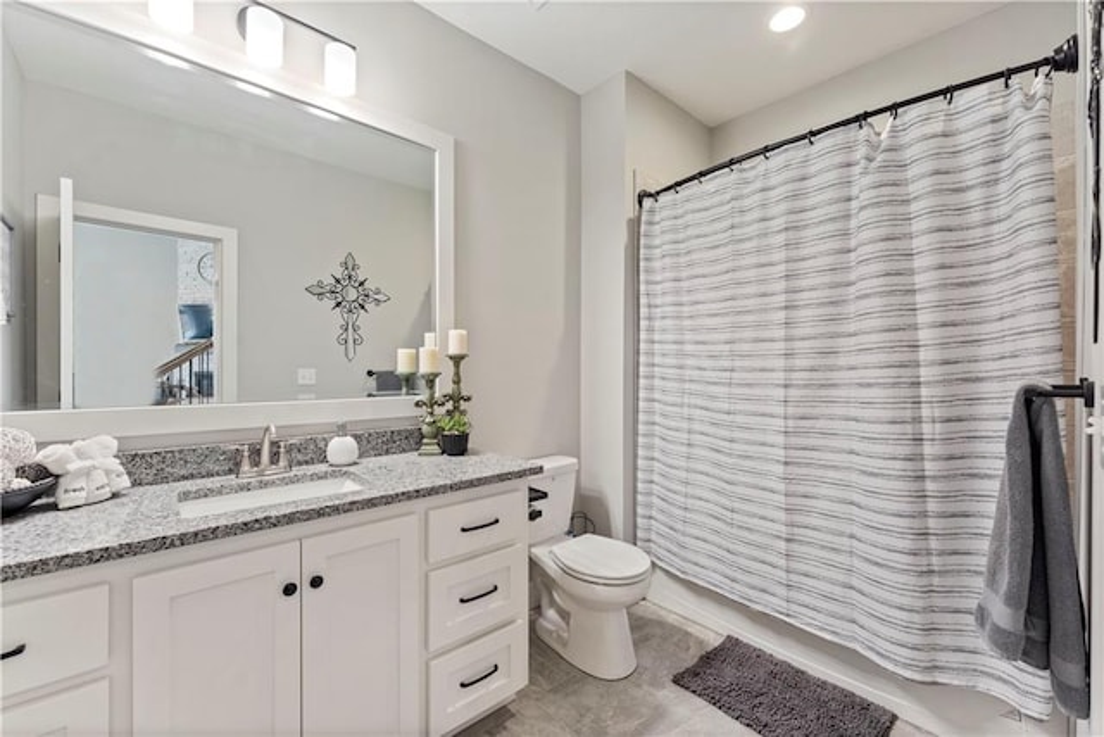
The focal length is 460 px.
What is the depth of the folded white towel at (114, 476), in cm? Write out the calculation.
Edge pixels: (105, 457), (124, 493)
Actual size ≈ 10.1 cm
Size in pixels = √((124 - 105)² + (493 - 457)²) = 41 px
Distance from the camera = focal length · actual size / size in pixels = 460 · 10.1 / 41 = 113.3 cm
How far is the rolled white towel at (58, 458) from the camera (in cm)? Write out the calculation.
Edge pixels: (34, 459), (78, 459)
Actual size ≈ 10.0 cm
Size in pixels = 78 - 34 = 44 px
Distance from the camera = focal length · actual size / size in pixels = 460 · 10.0 / 44 = 104.5 cm
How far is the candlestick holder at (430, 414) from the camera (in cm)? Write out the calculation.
Edge pixels: (427, 373), (429, 456)
Actual size ≈ 30.9 cm
Size in pixels = √((429 - 427)² + (456 - 373)²) = 83 px
Distance from the camera = focal length · actual size / size in pixels = 460 · 30.9 / 83 = 171.3 cm
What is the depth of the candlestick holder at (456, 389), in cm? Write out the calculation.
Edge pixels: (455, 354), (460, 413)
Actual size ≈ 22.7 cm
Size in pixels = √((460 - 455)² + (413 - 354)²) = 59 px
Distance from the camera = focal length · actual size / size in pixels = 460 · 22.7 / 59 = 177.0 cm
